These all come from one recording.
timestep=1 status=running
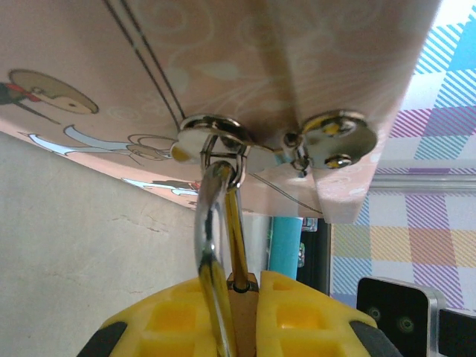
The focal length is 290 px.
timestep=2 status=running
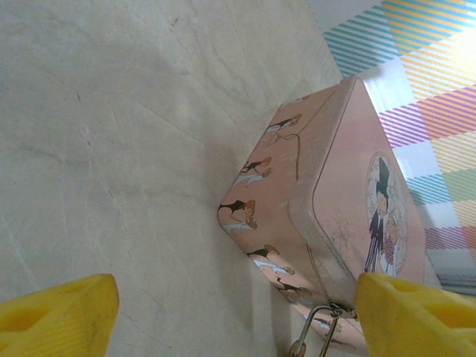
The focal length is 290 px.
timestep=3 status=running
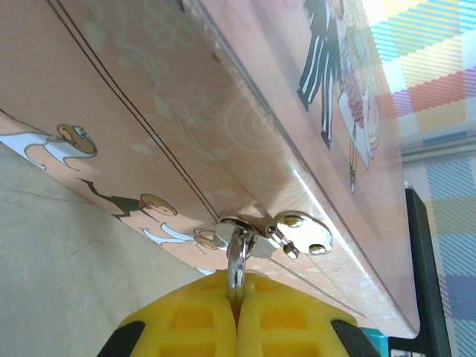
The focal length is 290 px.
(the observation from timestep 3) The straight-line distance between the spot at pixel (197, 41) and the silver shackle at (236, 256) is 5.6 cm.
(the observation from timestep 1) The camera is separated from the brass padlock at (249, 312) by 7.5 cm.
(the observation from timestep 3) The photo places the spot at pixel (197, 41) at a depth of 4.5 cm.
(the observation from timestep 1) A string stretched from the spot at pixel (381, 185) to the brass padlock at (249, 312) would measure 80.2 cm.
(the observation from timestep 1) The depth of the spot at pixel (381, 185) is 77.5 cm.
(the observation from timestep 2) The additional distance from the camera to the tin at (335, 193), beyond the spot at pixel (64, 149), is 4.3 cm.
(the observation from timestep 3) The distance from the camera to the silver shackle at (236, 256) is 8.1 cm.
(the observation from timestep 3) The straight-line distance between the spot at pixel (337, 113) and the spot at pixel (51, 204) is 10.2 cm.
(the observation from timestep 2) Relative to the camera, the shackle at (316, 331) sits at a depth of 31.5 cm.
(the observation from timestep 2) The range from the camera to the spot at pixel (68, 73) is 16.9 cm.
